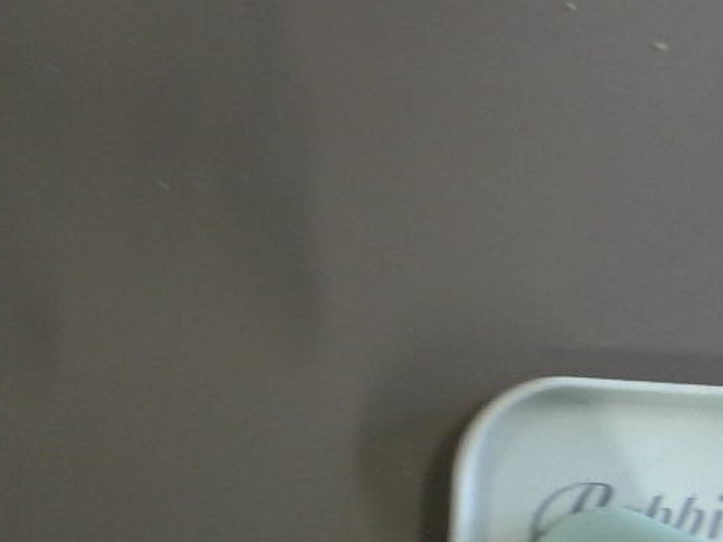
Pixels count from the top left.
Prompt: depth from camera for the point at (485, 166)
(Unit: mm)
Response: Looks like 236 millimeters.

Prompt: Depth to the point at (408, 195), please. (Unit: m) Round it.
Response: About 0.23 meters from the camera.

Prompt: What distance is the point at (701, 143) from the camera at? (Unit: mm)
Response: Estimated at 244 millimeters.

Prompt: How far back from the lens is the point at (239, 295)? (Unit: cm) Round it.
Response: I'd say 23 centimeters.

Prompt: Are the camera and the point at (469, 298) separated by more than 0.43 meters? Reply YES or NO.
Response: NO

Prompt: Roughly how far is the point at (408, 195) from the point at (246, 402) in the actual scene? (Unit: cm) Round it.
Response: Around 8 centimeters.

